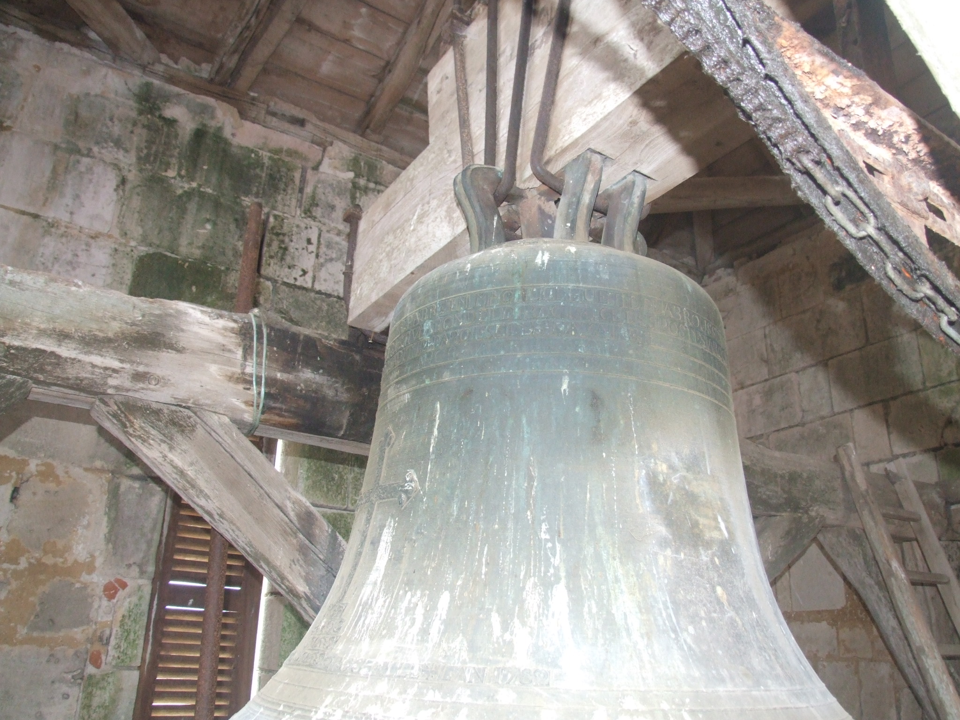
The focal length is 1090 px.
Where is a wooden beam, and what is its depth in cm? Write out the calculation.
Location: (232, 493)
Endpoints: (117, 395), (332, 582)
Size in pixels = √((332 − 117)² + (582 − 395)²) = 285 px
Actual size ≈ 73.7 cm
Distance from the camera = focal length × actual size ÷ size in pixels = 1090 × 73.7 ÷ 285 = 281.9 cm
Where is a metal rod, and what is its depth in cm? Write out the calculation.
Location: (250, 259)
Endpoints: (242, 312), (257, 203)
Size in pixels = √((257 − 242)² + (312 − 203)²) = 110 px
Actual size ≈ 36.3 cm
Distance from the camera = focal length × actual size ÷ size in pixels = 1090 × 36.3 ÷ 110 = 359.7 cm
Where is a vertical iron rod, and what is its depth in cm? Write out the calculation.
Location: (350, 250)
Endpoints: (348, 313), (354, 205)
Size in pixels = √((354 − 348)² + (313 − 205)²) = 108 px
Actual size ≈ 38.3 cm
Distance from the camera = focal length × actual size ÷ size in pixels = 1090 × 38.3 ÷ 108 = 386.5 cm
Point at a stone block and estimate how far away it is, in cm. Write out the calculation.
Location: (816, 333)
Endpoints: (769, 358), (860, 311)
Size in pixels = √((860 − 769)² + (358 − 311)²) = 102 px
Actual size ≈ 43.1 cm
Distance from the camera = focal length × actual size ÷ size in pixels = 1090 × 43.1 ÷ 102 = 460.6 cm
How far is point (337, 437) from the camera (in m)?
3.073
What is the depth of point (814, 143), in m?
2.045
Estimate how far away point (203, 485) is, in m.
2.792
